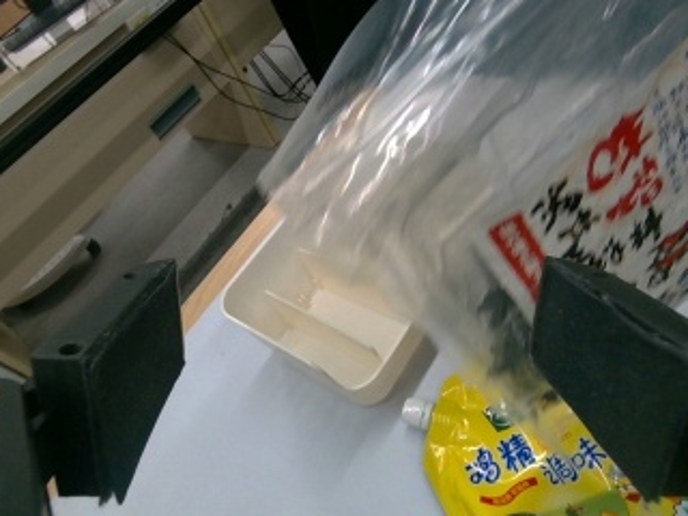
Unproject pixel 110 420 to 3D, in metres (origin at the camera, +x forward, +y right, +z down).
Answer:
(0.068, -0.035, 0.025)

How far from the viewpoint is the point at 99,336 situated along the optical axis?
0.220 ft

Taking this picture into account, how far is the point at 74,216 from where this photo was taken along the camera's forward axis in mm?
1320

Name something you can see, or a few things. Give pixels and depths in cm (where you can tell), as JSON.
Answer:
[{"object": "bag", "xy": [540, 162]}, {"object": "tray", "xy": [323, 334], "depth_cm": 39.5}, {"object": "pouch", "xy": [508, 463], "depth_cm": 31.5}]

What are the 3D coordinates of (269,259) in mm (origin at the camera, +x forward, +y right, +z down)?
(416, -67, 1)

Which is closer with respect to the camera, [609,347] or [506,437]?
[609,347]

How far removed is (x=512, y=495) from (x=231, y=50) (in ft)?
5.353

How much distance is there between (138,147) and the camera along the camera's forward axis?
1.432m

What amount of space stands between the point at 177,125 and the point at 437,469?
1.467 metres

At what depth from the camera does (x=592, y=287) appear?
3.37 inches

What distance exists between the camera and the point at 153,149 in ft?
4.835

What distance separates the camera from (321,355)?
41.3 centimetres

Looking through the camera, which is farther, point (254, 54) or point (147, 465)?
point (254, 54)

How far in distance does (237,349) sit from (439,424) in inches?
8.54

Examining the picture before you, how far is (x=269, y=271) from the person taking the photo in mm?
419

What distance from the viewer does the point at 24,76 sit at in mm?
1119

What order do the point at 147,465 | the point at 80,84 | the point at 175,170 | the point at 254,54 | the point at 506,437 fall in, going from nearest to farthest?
the point at 506,437, the point at 147,465, the point at 80,84, the point at 254,54, the point at 175,170

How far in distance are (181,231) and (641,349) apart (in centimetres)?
175.5
